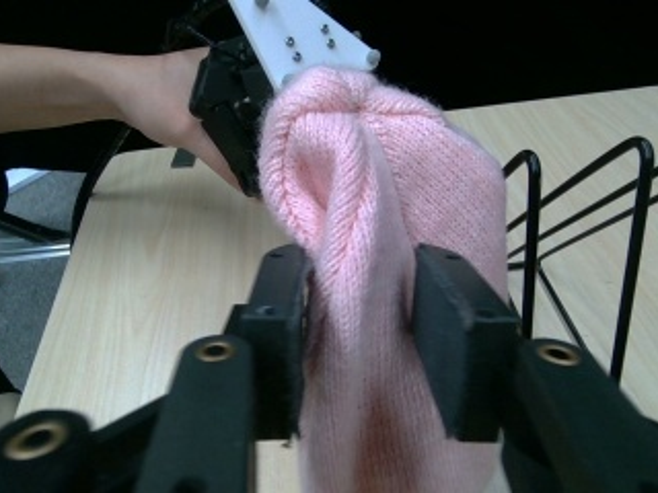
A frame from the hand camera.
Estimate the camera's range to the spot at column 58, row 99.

11.6in

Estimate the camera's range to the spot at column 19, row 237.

49.1in

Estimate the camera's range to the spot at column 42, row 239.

48.6in

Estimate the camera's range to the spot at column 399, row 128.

4.4in

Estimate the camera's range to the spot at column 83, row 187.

16.1in

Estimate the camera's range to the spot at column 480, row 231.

4.9in

